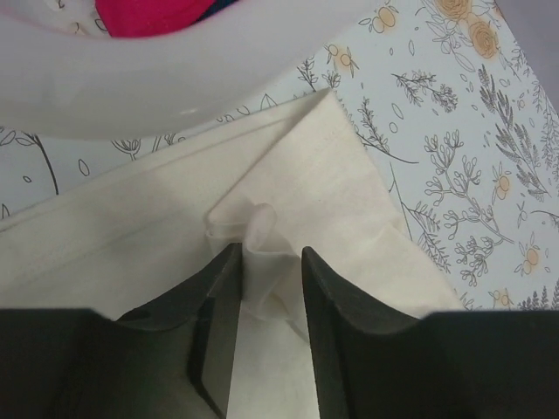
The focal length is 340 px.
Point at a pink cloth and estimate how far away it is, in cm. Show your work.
Location: (127, 17)
Endpoints: (101, 18), (197, 18)
Size in pixels = 197 − 101 = 96 px
Real size ≈ 3.7 cm
Distance from the camera = focal length × real size ÷ size in pixels = 340 × 3.7 ÷ 96 = 13.1 cm
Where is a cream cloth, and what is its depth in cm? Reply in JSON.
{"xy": [282, 179], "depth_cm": 16.8}
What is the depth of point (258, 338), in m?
0.158
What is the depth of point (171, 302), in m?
0.083
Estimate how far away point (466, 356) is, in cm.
3.1
